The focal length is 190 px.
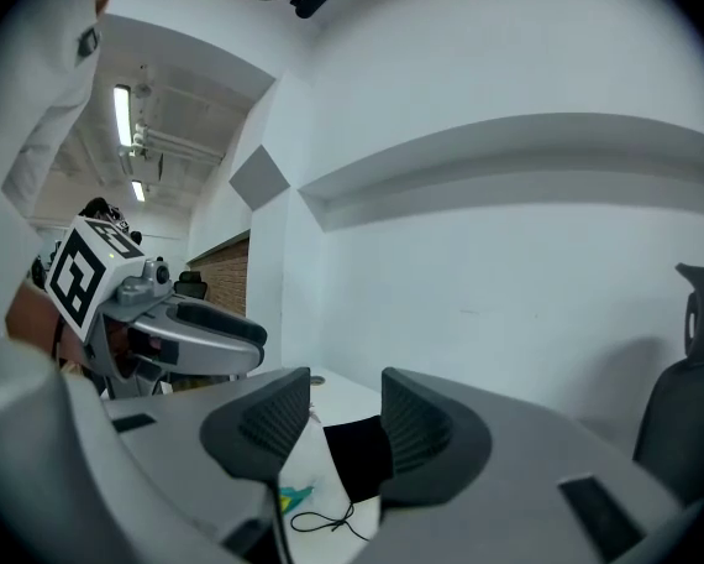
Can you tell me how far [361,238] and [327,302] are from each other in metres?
0.30

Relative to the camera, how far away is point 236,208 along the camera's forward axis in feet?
4.34

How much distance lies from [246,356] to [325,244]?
0.70 metres

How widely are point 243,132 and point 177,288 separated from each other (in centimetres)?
243.5

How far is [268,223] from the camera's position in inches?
30.88

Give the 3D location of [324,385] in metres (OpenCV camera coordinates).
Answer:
(-0.093, 0.349, 0.581)

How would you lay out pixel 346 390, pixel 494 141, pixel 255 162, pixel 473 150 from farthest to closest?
pixel 255 162 → pixel 346 390 → pixel 473 150 → pixel 494 141

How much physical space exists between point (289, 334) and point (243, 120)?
2651 mm

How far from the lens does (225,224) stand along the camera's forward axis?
1.50 m

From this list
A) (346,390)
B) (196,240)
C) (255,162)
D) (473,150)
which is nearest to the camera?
(473,150)

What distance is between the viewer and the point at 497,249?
0.41 m

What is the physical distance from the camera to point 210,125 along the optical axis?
1.66 meters

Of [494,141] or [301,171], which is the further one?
[301,171]

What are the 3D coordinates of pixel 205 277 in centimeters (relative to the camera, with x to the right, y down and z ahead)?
(-237.3, -5.9, 256.5)

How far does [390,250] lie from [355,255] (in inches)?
5.87

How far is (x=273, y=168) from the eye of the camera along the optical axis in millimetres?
641

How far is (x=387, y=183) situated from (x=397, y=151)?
167 mm

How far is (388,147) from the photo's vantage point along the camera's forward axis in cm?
43.9

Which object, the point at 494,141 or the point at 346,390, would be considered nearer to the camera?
the point at 494,141

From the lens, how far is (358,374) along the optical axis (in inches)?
26.28

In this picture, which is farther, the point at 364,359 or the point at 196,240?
the point at 196,240

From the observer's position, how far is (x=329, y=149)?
590mm

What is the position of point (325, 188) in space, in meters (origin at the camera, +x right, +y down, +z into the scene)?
(-0.106, -0.372, 0.691)
